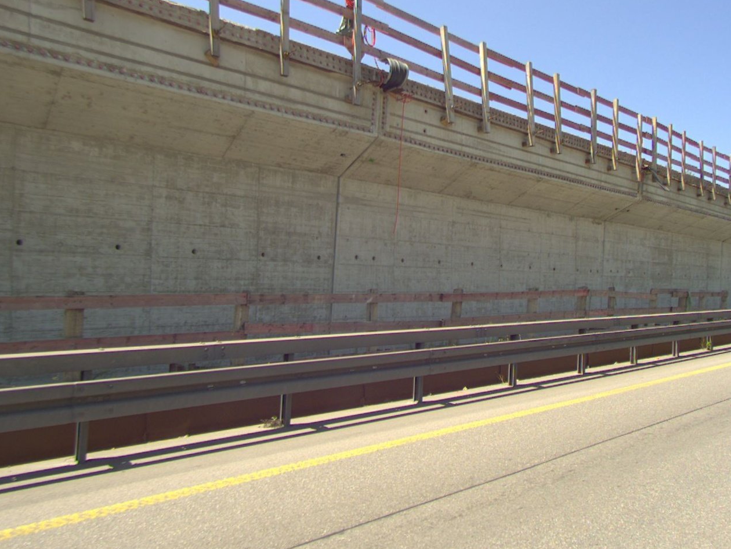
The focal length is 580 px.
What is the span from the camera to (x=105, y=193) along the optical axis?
8.10m

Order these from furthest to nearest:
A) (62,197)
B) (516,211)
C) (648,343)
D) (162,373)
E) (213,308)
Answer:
(516,211) → (648,343) → (213,308) → (62,197) → (162,373)

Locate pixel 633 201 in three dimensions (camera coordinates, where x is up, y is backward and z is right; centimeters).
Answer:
(202, -1652, 772)

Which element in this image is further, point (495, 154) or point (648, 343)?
point (648, 343)

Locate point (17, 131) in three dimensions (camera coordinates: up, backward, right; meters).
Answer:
(1.76, -7.41, -4.45)

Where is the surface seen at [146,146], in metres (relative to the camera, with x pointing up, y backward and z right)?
(1.81, -8.46, -3.20)

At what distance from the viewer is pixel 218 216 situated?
9.18 meters

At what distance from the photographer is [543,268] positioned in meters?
15.0

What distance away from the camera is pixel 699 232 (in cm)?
2157

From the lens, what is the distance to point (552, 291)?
12476 millimetres

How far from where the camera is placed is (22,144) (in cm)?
744

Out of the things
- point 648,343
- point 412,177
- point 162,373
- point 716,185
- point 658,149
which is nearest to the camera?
point 162,373

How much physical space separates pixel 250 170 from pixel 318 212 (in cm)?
147

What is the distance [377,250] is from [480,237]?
317cm

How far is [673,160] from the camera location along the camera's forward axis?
56.5ft

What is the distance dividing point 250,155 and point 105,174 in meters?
2.26

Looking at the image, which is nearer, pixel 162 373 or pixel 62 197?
pixel 162 373

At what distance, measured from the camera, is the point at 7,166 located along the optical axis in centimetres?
735

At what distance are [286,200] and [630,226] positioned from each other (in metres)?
12.7

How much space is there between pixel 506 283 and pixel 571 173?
9.92 ft

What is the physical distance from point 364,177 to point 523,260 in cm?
545

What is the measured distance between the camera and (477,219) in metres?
13.2

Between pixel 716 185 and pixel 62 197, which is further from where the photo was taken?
pixel 716 185
